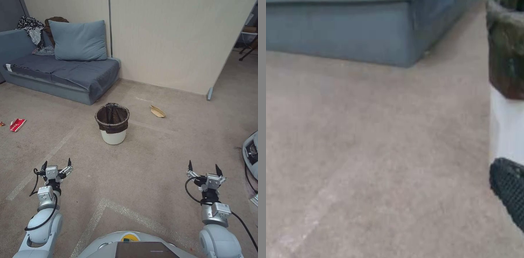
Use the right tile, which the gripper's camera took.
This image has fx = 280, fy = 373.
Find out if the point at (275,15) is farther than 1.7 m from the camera No.
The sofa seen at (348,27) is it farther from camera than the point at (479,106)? Yes.
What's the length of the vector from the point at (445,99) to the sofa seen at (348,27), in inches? It comes to 18.2 in.
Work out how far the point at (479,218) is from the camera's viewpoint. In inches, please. The depth is 18.5 in.
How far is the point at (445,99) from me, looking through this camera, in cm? The point at (445,99) sits about 81.6 cm away.
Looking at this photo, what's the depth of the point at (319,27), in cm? It's roughly 114.7 cm from the lens.
